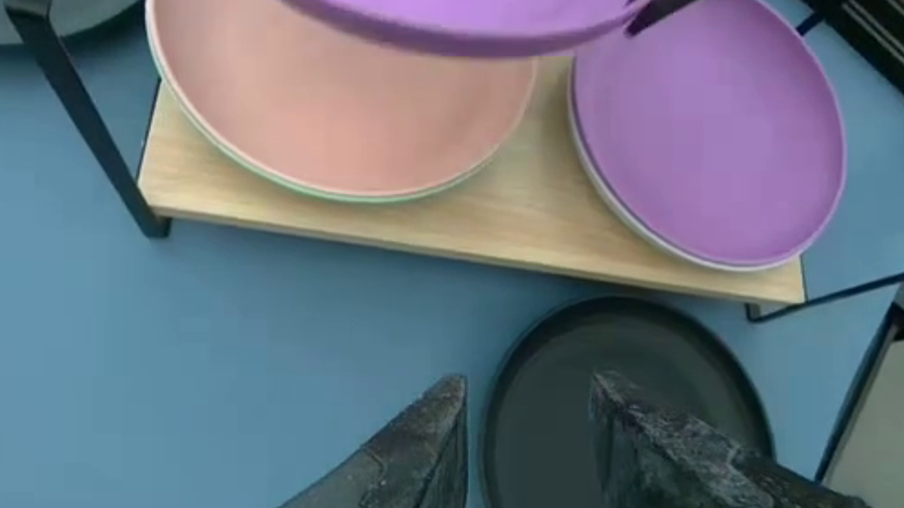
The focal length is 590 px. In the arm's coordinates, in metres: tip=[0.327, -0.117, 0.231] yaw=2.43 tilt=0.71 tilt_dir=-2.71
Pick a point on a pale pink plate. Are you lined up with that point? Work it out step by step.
Pale pink plate: pixel (358, 120)
Where the gripper would land if it went straight down: (351, 449)
Gap right in the picture ≈ -0.014 m
Gap up in the picture ≈ 0.171 m
Picture right, in the arm's axes = (cos(yaw), sin(yaw)) = (cos(2.43), sin(2.43)) = (-0.757, 0.653)
Picture up, in the arm's axes = (-sin(yaw), cos(yaw)) = (-0.653, -0.757)
Move = gap right × picture right + gap up × picture up = -0.014 × (-0.757, 0.653) + 0.171 × (-0.653, -0.757) = (-0.101, -0.139) m
New position = tip + move = (0.327, -0.117) + (-0.101, -0.139) = (0.226, -0.256) m
Length of the move = √((-0.101)² + (-0.139)²) = 0.172 m
Lined up (within 0.02 m)? 0.172 ≥ 0.02, so no
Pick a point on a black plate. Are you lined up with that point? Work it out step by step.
Black plate: pixel (625, 334)
Where the gripper would land if it went straight down: (351, 449)
Gap right in the picture ≈ 0.171 m
Gap up in the picture ≈ 0.075 m
Picture right, in the arm's axes = (cos(yaw), sin(yaw)) = (cos(2.43), sin(2.43)) = (-0.757, 0.653)
Picture up, in the arm's axes = (-sin(yaw), cos(yaw)) = (-0.653, -0.757)
Move = gap right × picture right + gap up × picture up = 0.171 × (-0.757, 0.653) + 0.075 × (-0.653, -0.757) = (-0.178, 0.055) m
New position = tip + move = (0.327, -0.117) + (-0.178, 0.055) = (0.149, -0.062) m
Length of the move = √((-0.178)² + 0.055²) = 0.186 m
Lined up (within 0.02 m)? 0.186 ≥ 0.02, so no
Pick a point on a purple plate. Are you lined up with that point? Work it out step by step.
Purple plate: pixel (707, 102)
Where the gripper would land if it went straight down: (351, 449)
Gap right in the picture ≈ 0.211 m
Gap up in the picture ≈ 0.225 m
Picture right, in the arm's axes = (cos(yaw), sin(yaw)) = (cos(2.43), sin(2.43)) = (-0.757, 0.653)
Picture up, in the arm's axes = (-sin(yaw), cos(yaw)) = (-0.653, -0.757)
Move = gap right × picture right + gap up × picture up = 0.211 × (-0.757, 0.653) + 0.225 × (-0.653, -0.757) = (-0.307, -0.033) m
New position = tip + move = (0.327, -0.117) + (-0.307, -0.033) = (0.020, -0.150) m
Length of the move = √((-0.307)² + (-0.033)²) = 0.309 m
Lined up (within 0.02 m)? 0.309 ≥ 0.02, so no
